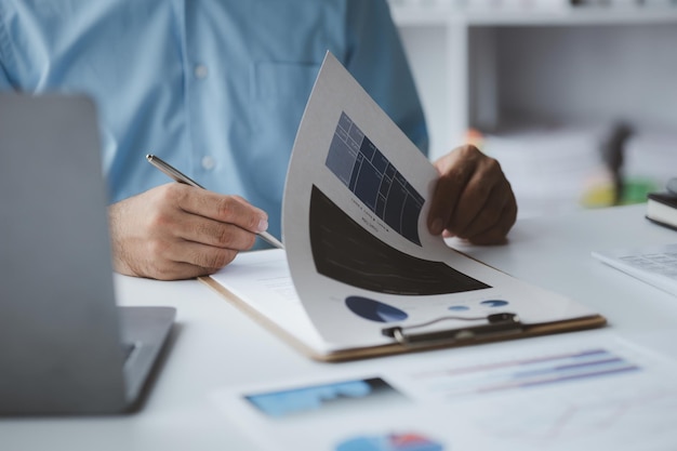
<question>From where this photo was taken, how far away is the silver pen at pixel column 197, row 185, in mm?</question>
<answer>1299 millimeters</answer>
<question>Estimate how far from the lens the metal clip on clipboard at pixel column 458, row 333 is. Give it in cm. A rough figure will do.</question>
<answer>107 centimeters</answer>
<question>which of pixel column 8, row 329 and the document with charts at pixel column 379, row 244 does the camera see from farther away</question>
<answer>the document with charts at pixel column 379, row 244</answer>
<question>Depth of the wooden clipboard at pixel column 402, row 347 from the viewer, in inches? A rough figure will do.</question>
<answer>42 inches</answer>
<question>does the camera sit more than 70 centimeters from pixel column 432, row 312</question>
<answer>yes</answer>
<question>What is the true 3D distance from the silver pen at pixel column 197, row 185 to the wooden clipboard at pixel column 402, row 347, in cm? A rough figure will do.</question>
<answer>32 centimeters</answer>
